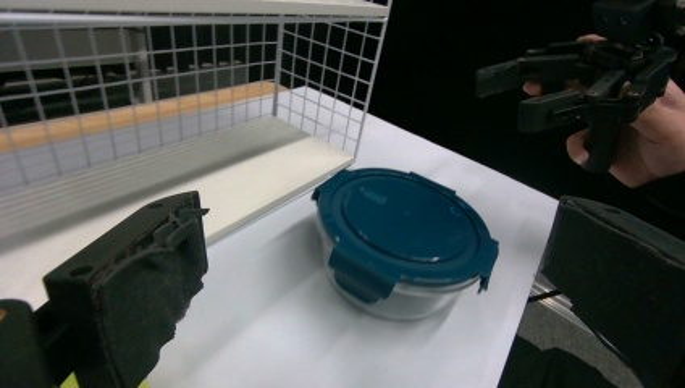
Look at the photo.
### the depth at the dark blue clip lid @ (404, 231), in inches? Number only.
10.8

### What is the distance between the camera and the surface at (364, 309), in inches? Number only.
11.4

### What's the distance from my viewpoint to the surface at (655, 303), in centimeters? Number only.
6.4

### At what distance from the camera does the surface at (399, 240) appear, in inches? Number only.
10.4

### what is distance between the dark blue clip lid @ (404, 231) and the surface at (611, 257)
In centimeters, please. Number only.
20.3

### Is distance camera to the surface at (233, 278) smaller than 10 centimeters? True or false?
false

